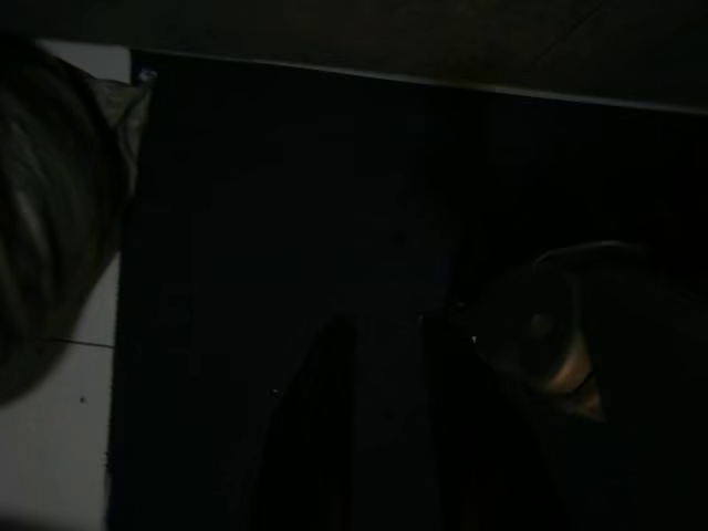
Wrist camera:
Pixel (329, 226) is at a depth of 57.9 cm.
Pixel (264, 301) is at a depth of 59.4 cm.
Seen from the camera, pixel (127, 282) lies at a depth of 59.3 cm.
